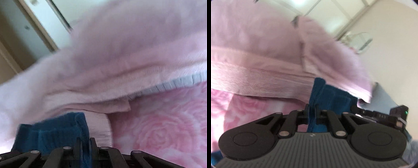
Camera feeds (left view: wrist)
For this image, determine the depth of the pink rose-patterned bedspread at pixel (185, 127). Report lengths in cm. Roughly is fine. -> 24 centimeters
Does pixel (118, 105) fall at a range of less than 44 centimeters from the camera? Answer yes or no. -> yes
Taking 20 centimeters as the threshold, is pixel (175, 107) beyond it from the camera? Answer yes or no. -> yes
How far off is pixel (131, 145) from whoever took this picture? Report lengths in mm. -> 262 millimeters
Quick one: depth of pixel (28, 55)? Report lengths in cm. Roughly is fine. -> 188 centimeters
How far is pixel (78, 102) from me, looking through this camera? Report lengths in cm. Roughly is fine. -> 30 centimeters
